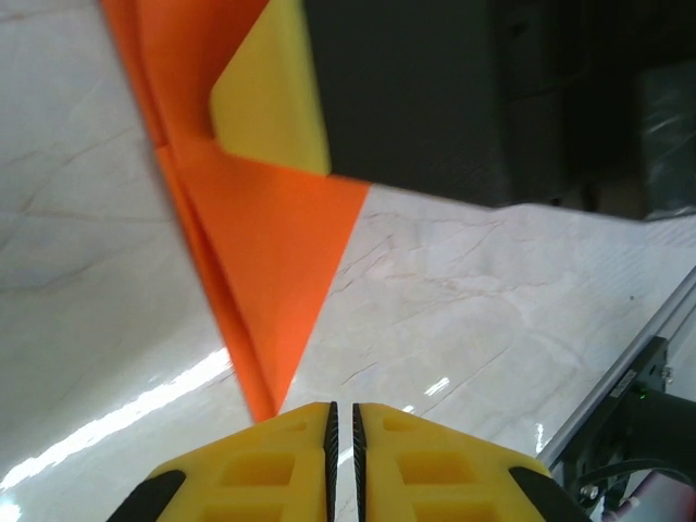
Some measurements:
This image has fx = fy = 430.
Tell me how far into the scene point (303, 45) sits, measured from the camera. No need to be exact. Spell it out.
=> eight centimetres
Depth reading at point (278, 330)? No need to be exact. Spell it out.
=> fourteen centimetres
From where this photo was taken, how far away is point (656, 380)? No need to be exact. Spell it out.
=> forty centimetres
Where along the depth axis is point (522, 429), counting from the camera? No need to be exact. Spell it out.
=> twenty-six centimetres
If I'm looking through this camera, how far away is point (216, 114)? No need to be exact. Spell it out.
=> ten centimetres
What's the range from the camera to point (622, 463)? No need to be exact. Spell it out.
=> thirty-one centimetres
